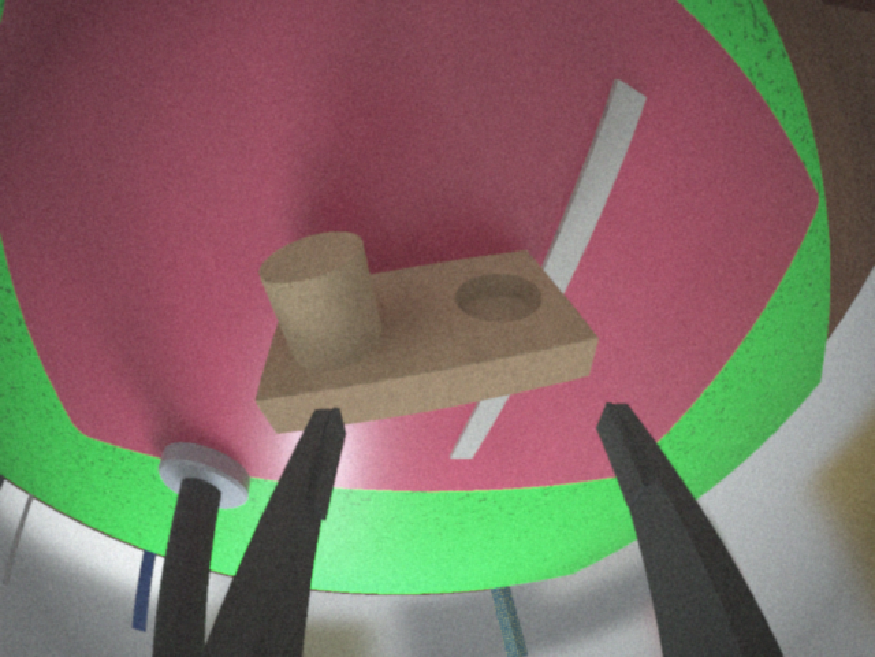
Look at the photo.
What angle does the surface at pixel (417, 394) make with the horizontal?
0°

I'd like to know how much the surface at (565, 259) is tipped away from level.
0°

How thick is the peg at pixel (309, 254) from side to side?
1.5in

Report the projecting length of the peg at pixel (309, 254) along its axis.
1.5in

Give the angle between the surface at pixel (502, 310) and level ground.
90°

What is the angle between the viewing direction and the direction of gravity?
38°

